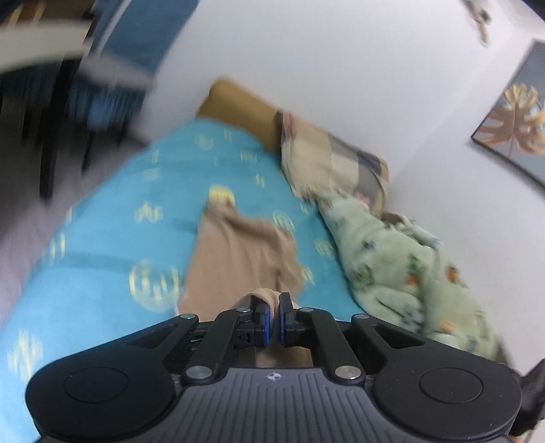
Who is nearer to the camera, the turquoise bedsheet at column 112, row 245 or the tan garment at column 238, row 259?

the turquoise bedsheet

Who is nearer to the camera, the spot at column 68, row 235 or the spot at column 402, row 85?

the spot at column 68, row 235

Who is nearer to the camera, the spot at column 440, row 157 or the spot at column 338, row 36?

the spot at column 338, row 36

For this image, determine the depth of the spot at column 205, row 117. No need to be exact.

42 inches

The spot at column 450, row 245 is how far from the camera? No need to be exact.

36 inches

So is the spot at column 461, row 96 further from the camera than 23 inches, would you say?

yes

